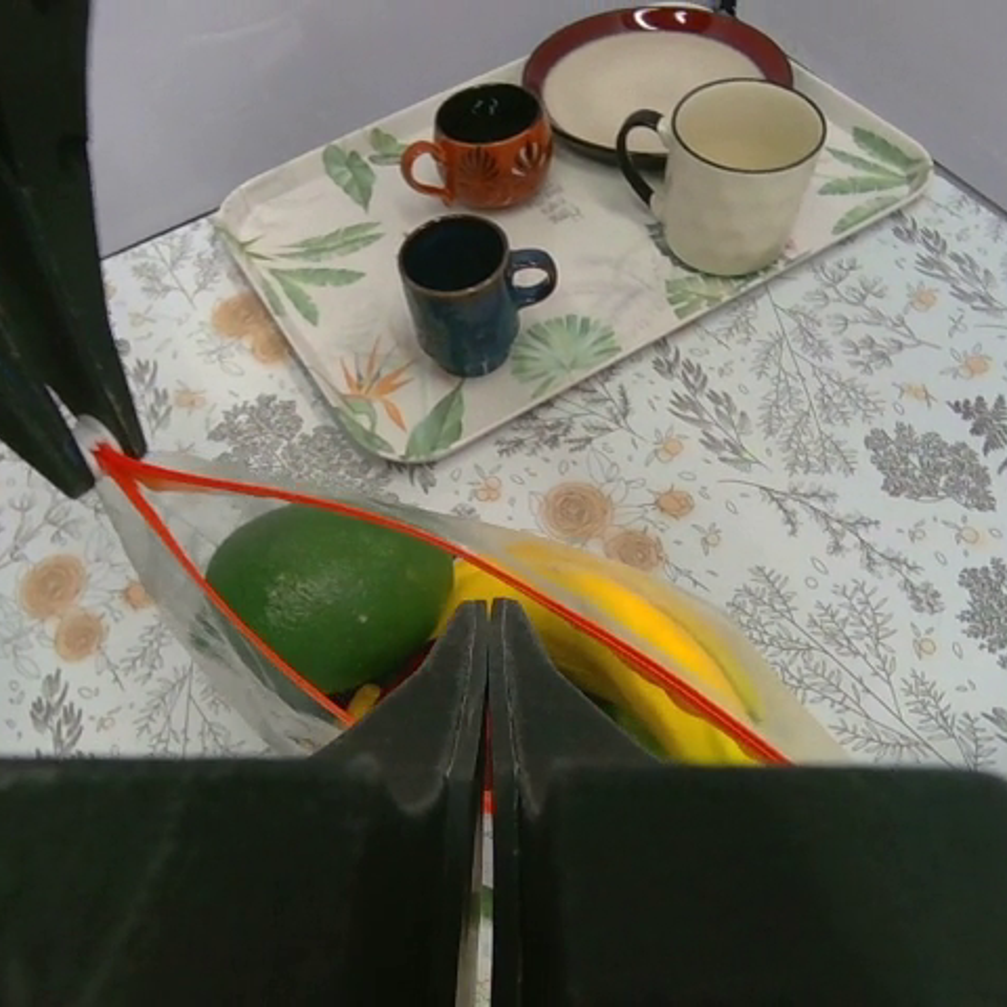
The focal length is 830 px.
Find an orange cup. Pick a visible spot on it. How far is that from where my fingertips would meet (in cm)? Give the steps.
Where the fingertips would meet: pixel (490, 619), depth: about 14.9 cm
Orange cup: pixel (489, 145), depth: about 53.4 cm
Ahead = object depth - fingertip depth = 53.4 - 14.9 = 38.5 cm
Right of the fingertips: about -0.4 cm
Down from the fingertips: about -25.8 cm
Straight-line distance = sqrt(ahead^2 + right^2 + down^2) = sqrt(38.5^2 + (-0.4)^2 + (-25.8)^2) = 46.3 cm
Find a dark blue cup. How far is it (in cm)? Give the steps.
Location: (458, 263)
Edge pixels: (422, 346), (502, 231)
Apparent size = sqrt((502 - 422)^2 + (346 - 231)^2) = 140 px
Real size: about 8.1 cm
Distance = focal length * real size / apparent size = 830 * 8.1 / 140 = 48.0 cm
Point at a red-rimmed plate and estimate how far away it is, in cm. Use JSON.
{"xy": [611, 63], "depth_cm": 65.7}
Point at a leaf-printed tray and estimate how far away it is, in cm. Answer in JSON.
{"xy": [313, 229], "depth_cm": 60.3}
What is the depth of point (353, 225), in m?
0.60
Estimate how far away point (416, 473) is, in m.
0.49
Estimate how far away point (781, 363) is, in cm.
50.7
